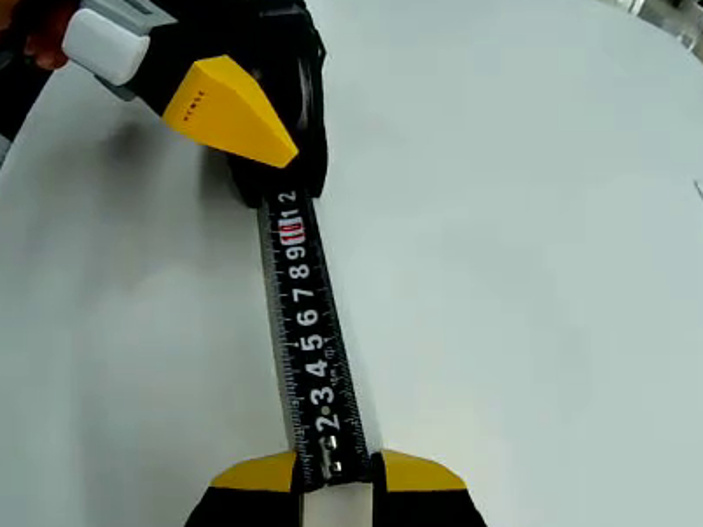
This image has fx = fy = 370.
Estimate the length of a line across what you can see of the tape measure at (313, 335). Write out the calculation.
Real size ≈ 2.3 cm
Edge pixels: (274, 345), (339, 330)
Apparent size = √((339 - 274)² + (345 - 330)²) = 67 px
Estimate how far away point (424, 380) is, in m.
0.14
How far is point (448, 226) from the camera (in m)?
0.17
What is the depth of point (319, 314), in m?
0.13
